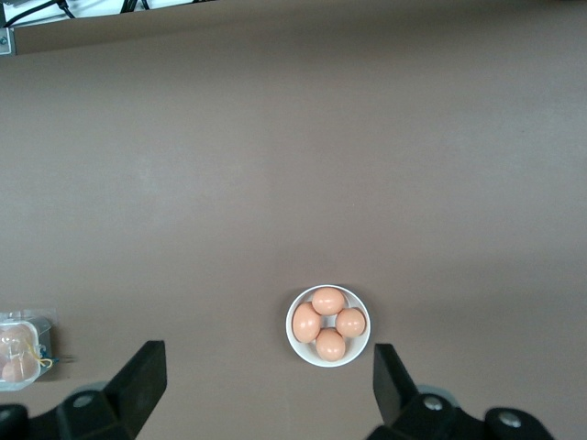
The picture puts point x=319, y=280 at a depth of 54.7 centimeters.
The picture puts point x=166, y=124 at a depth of 55.7 centimeters.
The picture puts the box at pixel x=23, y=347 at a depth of 54.7 centimeters.
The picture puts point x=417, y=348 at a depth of 53.9 centimeters.
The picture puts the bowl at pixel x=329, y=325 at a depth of 52.7 centimeters.
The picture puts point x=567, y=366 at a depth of 52.0 centimeters.
